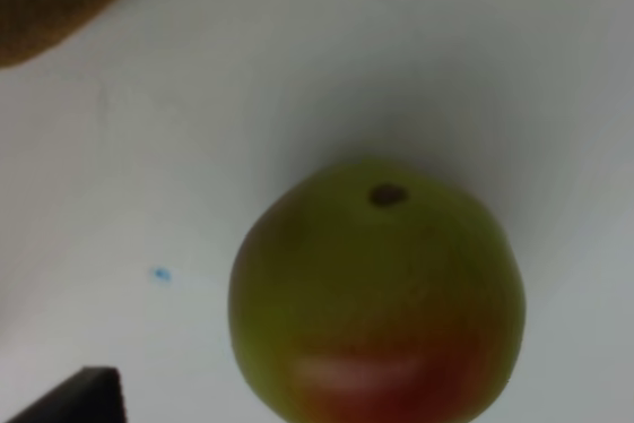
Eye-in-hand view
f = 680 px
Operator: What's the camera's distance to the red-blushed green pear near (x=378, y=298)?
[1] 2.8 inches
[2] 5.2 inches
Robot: [2] 5.2 inches
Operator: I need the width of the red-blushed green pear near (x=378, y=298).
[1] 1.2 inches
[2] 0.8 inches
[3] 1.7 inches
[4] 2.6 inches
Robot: [4] 2.6 inches
